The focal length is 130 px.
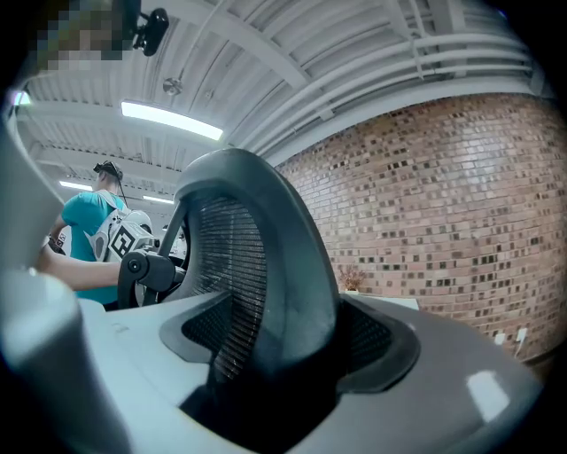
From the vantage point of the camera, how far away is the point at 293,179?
63.14 inches

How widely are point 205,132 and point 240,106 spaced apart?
0.637 metres

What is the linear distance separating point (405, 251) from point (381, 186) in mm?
533

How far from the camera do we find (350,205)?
109.3 cm

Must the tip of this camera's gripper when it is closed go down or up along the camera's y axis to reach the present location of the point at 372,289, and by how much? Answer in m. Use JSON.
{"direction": "down", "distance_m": 0.448}

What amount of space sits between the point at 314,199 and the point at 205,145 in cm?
219.1

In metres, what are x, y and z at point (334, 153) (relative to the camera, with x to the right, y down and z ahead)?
(0.525, -0.746, 1.254)

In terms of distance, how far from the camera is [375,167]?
0.966 meters

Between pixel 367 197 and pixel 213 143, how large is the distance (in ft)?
8.155

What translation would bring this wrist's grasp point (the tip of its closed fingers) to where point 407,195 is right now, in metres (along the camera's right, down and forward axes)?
(0.925, -0.275, 0.673)

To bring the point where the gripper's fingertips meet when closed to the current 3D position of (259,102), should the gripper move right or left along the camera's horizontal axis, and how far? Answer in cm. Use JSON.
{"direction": "left", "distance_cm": 31.9}

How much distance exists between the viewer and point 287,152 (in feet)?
5.721

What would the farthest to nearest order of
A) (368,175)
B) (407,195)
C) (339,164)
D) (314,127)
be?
1. (314,127)
2. (339,164)
3. (368,175)
4. (407,195)

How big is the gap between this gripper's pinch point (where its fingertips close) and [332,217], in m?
1.188

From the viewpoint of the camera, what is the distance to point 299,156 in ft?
5.205

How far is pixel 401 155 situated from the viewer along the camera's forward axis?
31.76 inches

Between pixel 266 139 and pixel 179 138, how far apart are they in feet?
5.382

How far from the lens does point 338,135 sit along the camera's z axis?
1.232 meters

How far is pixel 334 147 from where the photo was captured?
4.140 ft

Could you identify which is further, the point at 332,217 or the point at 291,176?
the point at 291,176

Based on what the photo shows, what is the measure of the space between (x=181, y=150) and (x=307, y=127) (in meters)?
2.360

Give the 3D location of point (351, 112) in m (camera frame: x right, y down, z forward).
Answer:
(0.750, -1.264, 1.137)

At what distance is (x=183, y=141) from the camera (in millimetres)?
1808

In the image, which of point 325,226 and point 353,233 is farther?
point 325,226

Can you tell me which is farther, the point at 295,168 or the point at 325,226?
the point at 295,168

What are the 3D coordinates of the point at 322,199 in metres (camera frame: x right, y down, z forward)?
(0.379, -0.253, 1.299)

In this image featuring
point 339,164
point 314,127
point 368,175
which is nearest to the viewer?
point 368,175
